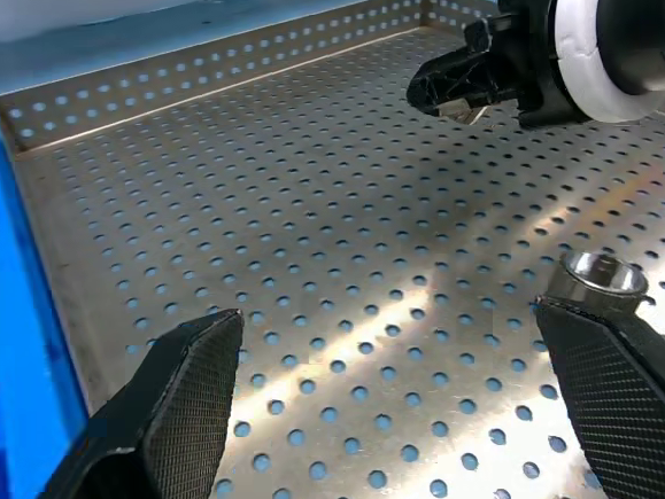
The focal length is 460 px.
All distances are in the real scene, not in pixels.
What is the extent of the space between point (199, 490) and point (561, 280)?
0.215m

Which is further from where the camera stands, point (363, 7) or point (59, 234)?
point (363, 7)

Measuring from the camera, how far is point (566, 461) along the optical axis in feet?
0.630

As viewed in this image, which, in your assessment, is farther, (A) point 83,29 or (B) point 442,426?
(A) point 83,29

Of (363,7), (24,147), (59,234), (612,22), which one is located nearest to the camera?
(612,22)

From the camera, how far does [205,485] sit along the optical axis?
78 mm

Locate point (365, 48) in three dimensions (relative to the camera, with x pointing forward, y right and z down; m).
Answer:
(0.494, 0.036, -0.220)

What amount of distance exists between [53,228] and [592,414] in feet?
1.072

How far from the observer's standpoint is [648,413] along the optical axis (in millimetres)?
65

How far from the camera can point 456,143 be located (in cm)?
36.9

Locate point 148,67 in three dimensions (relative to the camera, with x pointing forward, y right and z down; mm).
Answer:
(391, -158, -157)

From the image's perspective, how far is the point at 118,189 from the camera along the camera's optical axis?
336 mm

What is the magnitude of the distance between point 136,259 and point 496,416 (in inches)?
8.92

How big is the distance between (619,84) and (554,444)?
160mm

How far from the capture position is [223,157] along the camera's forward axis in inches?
14.33

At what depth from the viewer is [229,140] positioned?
381 millimetres

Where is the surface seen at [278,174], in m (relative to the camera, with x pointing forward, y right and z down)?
(0.346, -0.041, -0.057)

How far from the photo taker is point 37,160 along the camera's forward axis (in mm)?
361

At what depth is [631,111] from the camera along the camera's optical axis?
0.196m

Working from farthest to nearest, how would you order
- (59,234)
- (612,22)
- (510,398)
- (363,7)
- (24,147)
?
(363,7), (24,147), (59,234), (510,398), (612,22)

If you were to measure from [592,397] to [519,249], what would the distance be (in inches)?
8.53

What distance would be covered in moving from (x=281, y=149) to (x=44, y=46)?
249 mm

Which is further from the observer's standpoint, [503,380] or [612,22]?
[503,380]
